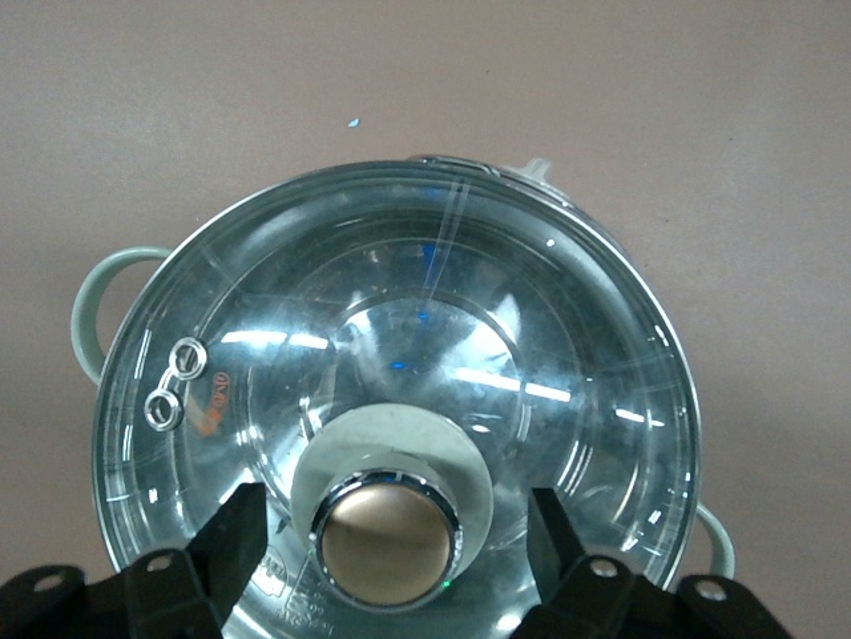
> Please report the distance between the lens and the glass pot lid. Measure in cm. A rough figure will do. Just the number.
20
